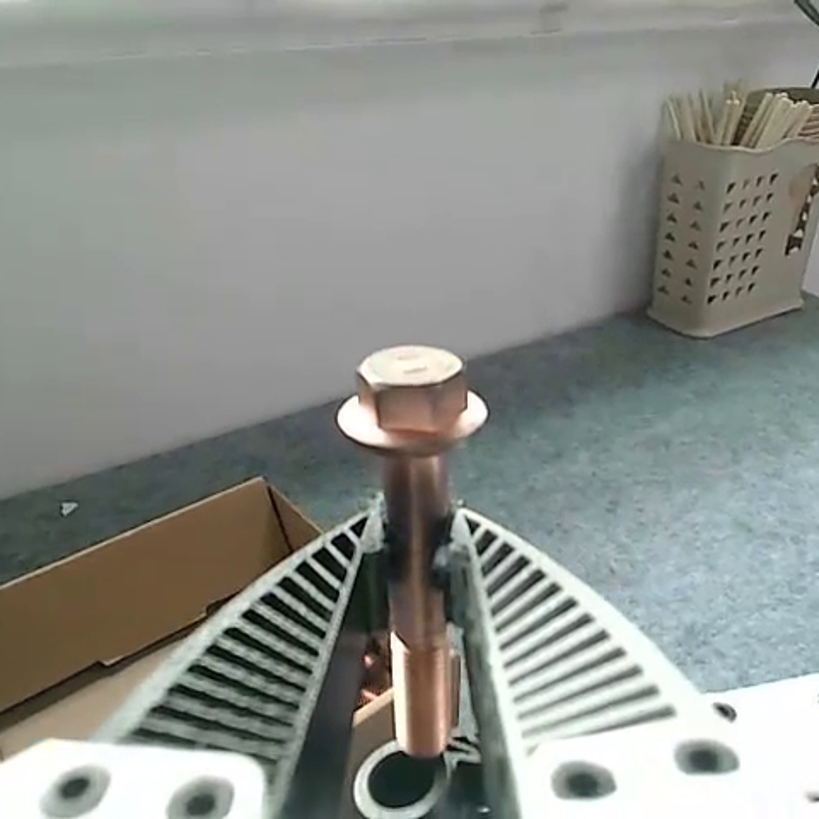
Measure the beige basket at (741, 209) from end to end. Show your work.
Physical size ≈ 15.2 cm
Opposite edges: (733, 328), (751, 150)
Size in the image = √((751 - 733)² + (328 - 150)²) = 179 px
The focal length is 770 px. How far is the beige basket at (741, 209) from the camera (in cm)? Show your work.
Depth = focal length · physical size / size in the image = 770 · 15.2 / 179 = 65.4 cm
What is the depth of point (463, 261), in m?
0.584
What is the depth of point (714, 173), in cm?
59.2
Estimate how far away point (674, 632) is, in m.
0.376
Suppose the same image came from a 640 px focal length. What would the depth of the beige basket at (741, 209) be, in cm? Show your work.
Depth = focal length · physical size / size in the image = 640 · 15.2 / 179 = 54.3 cm
